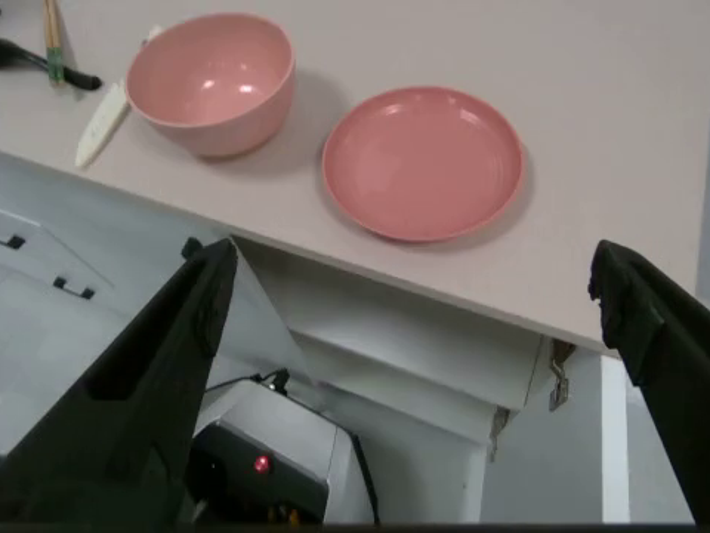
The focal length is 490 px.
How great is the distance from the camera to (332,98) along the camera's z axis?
1.552ft

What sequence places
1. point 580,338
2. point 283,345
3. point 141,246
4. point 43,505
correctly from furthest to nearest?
point 283,345, point 141,246, point 580,338, point 43,505

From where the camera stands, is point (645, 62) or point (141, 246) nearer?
point (645, 62)

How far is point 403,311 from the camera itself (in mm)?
732

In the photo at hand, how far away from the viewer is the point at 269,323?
0.718 meters

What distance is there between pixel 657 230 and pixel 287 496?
743mm

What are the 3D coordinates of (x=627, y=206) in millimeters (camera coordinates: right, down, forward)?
(218, -48, 374)

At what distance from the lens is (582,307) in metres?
0.341

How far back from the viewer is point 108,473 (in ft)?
0.216

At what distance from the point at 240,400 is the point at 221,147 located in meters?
0.638

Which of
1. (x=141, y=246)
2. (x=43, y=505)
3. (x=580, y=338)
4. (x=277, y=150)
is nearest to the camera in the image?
(x=43, y=505)

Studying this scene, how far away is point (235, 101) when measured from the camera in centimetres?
46.8

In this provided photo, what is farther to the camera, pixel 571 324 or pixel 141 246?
pixel 141 246

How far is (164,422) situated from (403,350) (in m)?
0.639

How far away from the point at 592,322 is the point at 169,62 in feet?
1.397

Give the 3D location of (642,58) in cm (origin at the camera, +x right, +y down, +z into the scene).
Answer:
(28.0, -20.3, 45.3)

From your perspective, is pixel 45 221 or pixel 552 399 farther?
pixel 45 221

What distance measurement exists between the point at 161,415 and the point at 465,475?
101.6 centimetres

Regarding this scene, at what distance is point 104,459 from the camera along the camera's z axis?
66mm

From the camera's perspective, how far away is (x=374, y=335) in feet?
2.372

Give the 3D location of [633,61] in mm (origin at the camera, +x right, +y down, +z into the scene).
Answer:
(271, -200, 452)

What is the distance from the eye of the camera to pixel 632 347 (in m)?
0.104

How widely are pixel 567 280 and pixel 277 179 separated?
0.256 meters
